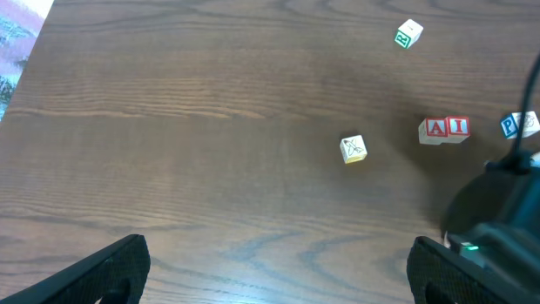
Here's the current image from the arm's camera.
the spot at pixel (26,179) depth from viewpoint (m) ... 0.498
viewer distance to the spot at pixel (14,220) (m) ... 0.476
est. distance the spot at pixel (26,179) to the spot at pixel (516,292) (m) ... 0.649
camera depth of the spot at pixel (260,13) (m) ... 0.557
